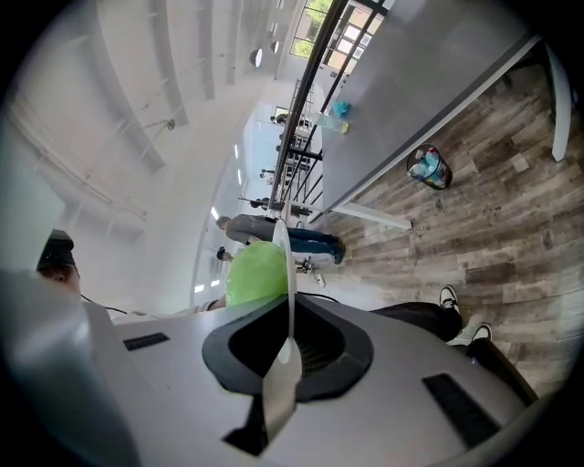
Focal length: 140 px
| nearer the camera, the vegetable located at x=254, y=271 or the point at x=251, y=109 | The vegetable located at x=254, y=271. |
| which farther the point at x=356, y=243 or the point at x=391, y=194 | The point at x=356, y=243. |
| the vegetable located at x=254, y=271 to the point at x=374, y=212 straight line | 76.8 cm. |
| Distance (the point at x=370, y=273, the point at x=404, y=219) | 53.4 cm. |
| range the point at x=391, y=194 to the point at x=168, y=278 | 328.1 cm. |
| more remote of the point at x=168, y=278 and the point at x=370, y=273 | The point at x=168, y=278. |
| closest between the point at x=374, y=212 and the point at x=404, y=219 | The point at x=374, y=212. |
| distance between the point at x=356, y=243 and the point at x=251, y=109 | 467.4 cm. |
